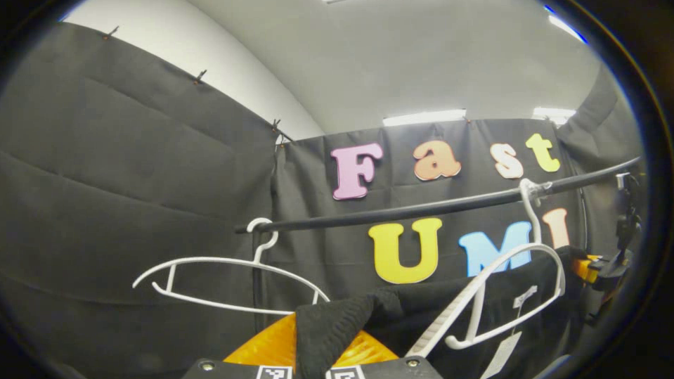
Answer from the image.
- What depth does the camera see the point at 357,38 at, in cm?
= 173.4
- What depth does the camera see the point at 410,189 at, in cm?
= 108.2
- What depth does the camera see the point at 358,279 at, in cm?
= 92.7
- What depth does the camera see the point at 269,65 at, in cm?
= 203.2
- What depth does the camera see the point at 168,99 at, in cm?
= 74.3
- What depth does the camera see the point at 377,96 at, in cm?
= 252.3
